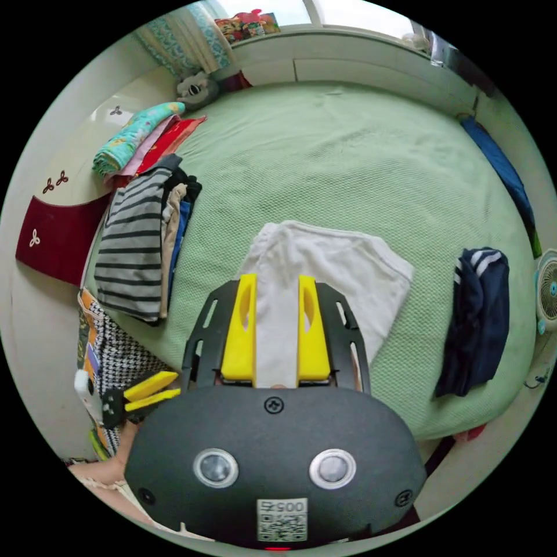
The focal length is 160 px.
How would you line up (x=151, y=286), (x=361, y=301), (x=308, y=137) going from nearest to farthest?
(x=361, y=301) < (x=151, y=286) < (x=308, y=137)

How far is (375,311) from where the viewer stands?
237 millimetres

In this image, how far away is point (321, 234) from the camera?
29.0 cm

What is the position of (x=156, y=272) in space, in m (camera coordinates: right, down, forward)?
(-0.274, -0.021, 0.298)

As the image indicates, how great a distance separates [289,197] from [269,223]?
2.86 inches

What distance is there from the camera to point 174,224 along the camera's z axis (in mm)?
323

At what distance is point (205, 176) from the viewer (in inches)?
16.34

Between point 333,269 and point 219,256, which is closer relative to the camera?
point 333,269

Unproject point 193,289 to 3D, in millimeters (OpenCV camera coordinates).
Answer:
(-200, 18, 341)

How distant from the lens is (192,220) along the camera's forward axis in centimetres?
37.5

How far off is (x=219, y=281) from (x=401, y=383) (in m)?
0.397

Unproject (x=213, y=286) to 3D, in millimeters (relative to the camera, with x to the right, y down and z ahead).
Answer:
(-142, 11, 328)

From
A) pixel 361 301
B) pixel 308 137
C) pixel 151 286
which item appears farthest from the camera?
pixel 308 137

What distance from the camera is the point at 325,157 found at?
1.089 ft

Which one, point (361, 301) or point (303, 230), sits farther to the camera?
point (303, 230)

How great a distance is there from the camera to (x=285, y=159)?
355 mm

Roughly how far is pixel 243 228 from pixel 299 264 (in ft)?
0.488

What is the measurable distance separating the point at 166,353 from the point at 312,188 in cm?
53.8

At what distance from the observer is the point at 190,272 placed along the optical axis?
0.347 meters

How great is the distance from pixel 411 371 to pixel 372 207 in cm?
31.5

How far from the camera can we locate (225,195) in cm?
36.8

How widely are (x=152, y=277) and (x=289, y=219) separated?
1.054ft

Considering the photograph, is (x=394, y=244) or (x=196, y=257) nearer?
(x=394, y=244)
